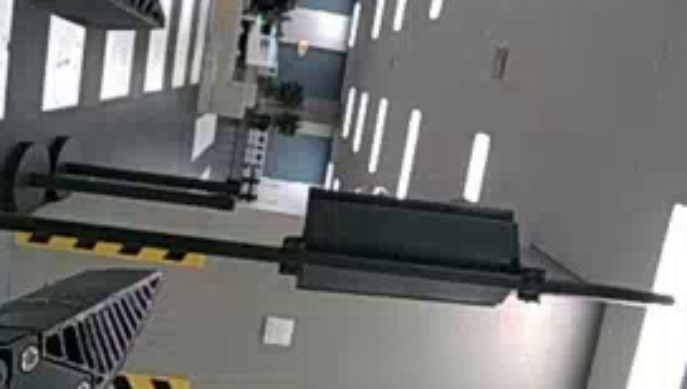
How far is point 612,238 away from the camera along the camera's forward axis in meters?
2.582

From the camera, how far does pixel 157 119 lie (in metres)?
4.343

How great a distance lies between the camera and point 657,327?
7.333 ft

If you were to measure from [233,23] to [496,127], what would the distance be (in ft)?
11.996

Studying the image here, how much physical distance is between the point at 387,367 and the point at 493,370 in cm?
50.4

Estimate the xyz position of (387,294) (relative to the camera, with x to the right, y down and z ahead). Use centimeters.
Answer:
(14.4, 32.0, 180.7)

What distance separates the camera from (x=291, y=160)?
9310mm

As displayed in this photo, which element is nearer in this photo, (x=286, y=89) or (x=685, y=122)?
(x=685, y=122)

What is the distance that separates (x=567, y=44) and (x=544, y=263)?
1300 millimetres

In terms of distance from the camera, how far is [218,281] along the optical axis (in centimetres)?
237.1

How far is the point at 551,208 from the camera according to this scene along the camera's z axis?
3157 millimetres

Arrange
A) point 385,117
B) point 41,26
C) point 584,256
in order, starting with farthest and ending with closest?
point 385,117 → point 584,256 → point 41,26

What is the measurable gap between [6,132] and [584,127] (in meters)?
2.706

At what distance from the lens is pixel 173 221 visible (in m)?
2.491

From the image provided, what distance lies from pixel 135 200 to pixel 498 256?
1.658 meters

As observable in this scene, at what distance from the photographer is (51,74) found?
2.303 metres

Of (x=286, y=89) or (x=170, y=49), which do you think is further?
(x=286, y=89)

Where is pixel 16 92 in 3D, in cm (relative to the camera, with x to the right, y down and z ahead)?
(-123.0, -38.7, 203.0)

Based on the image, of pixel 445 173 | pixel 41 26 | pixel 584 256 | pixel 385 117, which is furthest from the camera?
pixel 385 117

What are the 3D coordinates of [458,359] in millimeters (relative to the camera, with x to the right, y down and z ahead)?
(529, 756, 2575)

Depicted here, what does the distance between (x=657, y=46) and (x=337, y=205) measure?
1714 mm

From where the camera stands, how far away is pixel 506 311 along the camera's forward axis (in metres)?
2.544
